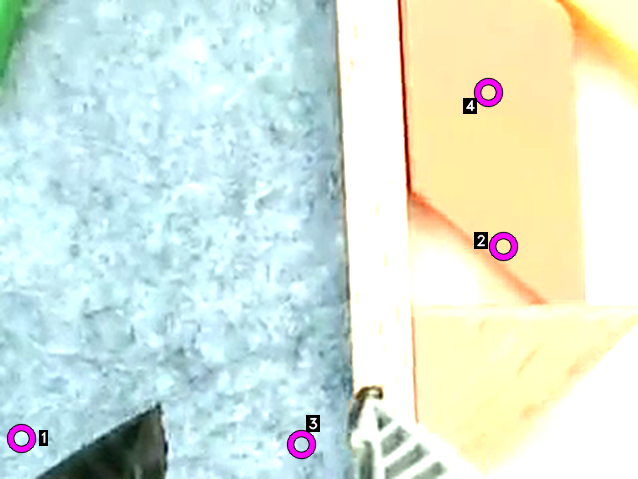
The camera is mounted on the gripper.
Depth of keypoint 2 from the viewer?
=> 0.150 m
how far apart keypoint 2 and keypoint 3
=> 0.047 m
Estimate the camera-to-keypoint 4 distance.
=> 0.151 m
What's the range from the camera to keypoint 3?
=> 0.159 m
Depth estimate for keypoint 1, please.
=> 0.159 m
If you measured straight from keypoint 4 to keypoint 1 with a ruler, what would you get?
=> 0.097 m
